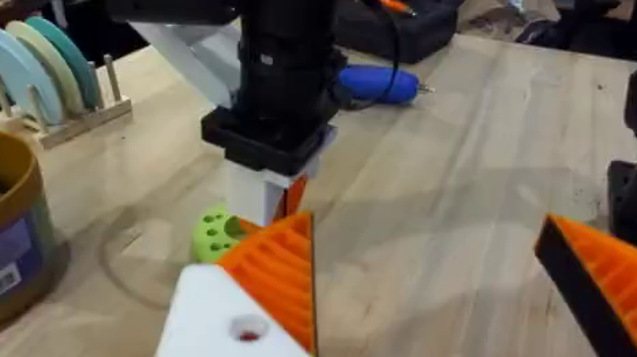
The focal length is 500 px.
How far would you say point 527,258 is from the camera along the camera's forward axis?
1.388 ft

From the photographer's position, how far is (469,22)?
1.591 meters

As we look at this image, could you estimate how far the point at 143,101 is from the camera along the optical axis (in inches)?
26.14

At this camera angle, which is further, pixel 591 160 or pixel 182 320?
pixel 591 160

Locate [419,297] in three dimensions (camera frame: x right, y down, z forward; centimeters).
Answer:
(7.8, 9.3, 38.1)

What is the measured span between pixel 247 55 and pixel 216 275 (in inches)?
7.29

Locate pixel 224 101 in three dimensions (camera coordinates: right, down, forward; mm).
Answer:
(-61, -50, 323)

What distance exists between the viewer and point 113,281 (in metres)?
0.386

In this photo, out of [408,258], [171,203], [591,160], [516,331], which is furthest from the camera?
[591,160]

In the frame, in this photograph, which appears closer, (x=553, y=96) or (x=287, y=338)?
(x=287, y=338)

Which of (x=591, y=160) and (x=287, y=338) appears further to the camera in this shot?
(x=591, y=160)

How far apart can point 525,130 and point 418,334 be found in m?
0.370

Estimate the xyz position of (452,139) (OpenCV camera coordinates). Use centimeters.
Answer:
(15.8, -4.6, 59.3)

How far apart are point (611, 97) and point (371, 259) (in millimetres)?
501

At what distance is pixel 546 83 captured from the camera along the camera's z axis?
74.6 centimetres

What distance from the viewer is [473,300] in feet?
1.248

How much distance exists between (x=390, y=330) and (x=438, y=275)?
0.073m

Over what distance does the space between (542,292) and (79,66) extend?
0.521m

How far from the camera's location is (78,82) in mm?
567

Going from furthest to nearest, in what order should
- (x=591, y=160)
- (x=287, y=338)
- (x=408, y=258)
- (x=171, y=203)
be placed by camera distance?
(x=591, y=160), (x=171, y=203), (x=408, y=258), (x=287, y=338)

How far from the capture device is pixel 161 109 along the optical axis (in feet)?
2.117

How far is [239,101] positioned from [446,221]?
0.238 meters

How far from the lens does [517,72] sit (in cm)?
78.1
